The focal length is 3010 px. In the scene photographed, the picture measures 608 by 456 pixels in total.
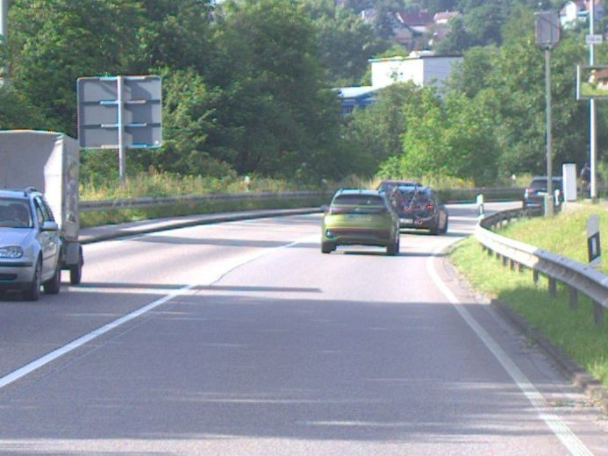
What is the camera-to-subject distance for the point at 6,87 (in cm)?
7493

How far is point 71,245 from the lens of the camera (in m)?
40.0

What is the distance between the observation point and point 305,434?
19.2 m

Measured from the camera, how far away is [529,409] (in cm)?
2172

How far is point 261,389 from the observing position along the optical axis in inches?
927
